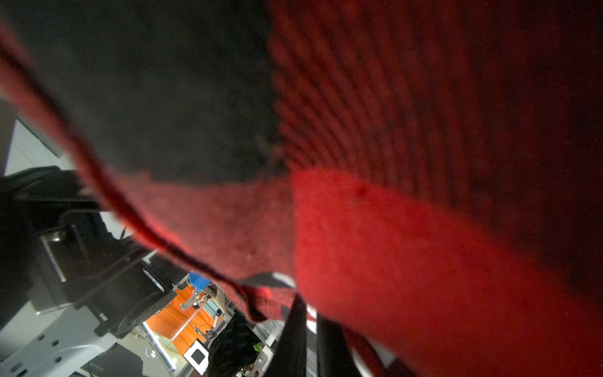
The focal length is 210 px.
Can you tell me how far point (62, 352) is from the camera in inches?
9.36

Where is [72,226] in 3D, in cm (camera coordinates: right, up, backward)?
(-13.3, -2.4, -12.0)

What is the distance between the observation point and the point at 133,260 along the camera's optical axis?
0.457 feet

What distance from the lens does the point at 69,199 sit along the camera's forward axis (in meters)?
0.120

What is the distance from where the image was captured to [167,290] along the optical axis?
33.1 cm

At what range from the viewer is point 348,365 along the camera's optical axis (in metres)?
0.057

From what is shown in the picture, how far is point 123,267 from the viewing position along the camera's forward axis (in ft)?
0.440

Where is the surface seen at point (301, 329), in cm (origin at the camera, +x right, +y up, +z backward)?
(-0.2, -4.5, -6.9)

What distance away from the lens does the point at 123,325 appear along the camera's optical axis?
0.283 m

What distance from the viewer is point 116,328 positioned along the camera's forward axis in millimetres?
276

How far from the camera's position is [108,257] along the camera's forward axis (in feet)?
0.420

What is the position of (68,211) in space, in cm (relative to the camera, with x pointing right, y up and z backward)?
(-13.7, -1.6, -12.1)
